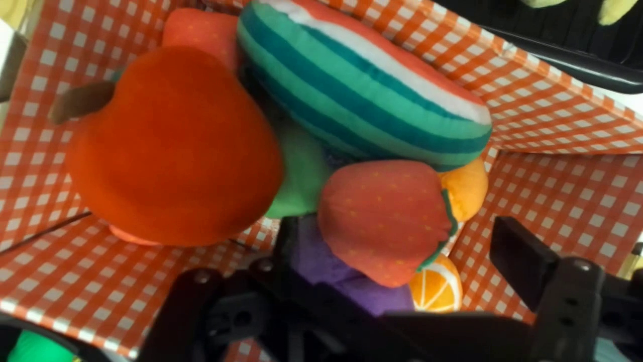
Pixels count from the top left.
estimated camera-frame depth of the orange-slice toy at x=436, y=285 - 215 mm
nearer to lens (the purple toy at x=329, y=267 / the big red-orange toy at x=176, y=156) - the big red-orange toy
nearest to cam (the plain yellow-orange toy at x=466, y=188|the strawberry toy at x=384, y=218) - the strawberry toy
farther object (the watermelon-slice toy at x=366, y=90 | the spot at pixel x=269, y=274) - the watermelon-slice toy at x=366, y=90
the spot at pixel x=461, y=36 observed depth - 144 mm
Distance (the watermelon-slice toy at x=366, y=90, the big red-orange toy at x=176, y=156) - 74 mm
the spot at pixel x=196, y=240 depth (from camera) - 135 mm
